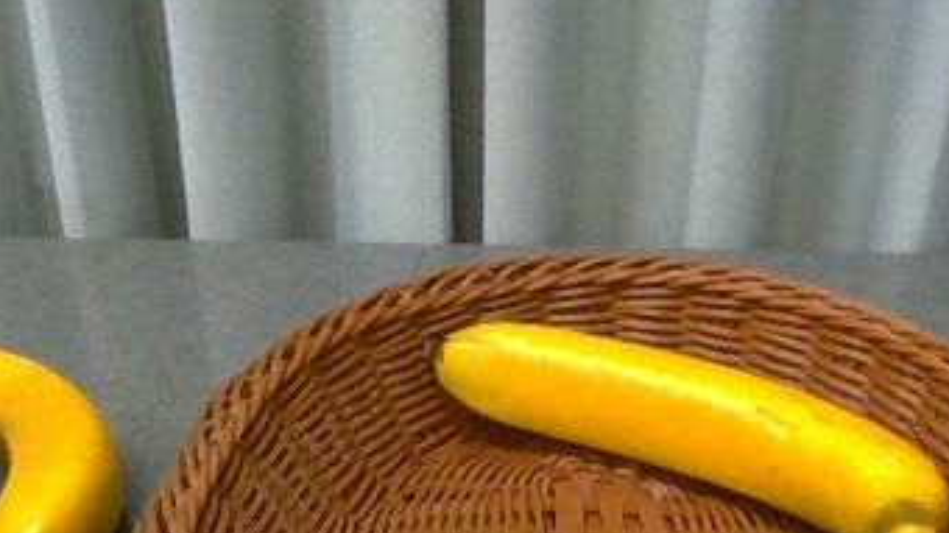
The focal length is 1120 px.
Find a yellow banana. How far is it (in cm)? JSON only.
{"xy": [732, 428], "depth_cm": 36.2}
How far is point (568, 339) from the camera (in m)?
0.40
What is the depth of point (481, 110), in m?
0.62
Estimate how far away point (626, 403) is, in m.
0.38
